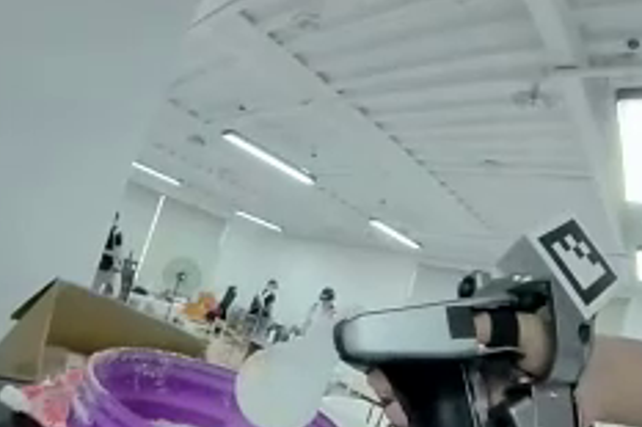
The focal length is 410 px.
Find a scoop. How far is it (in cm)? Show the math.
Location: (279, 387)
Endpoints: (240, 412), (337, 361)
Size in the image = sqrt((337 - 240)^2 + (412 - 361)^2) = 110 px
Real size: about 6.0 cm
Depth = focal length * real size / size in the image = 410 * 6.0 / 110 = 22.4 cm
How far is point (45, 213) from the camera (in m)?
1.39
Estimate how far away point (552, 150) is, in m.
2.64
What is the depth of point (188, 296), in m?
5.50
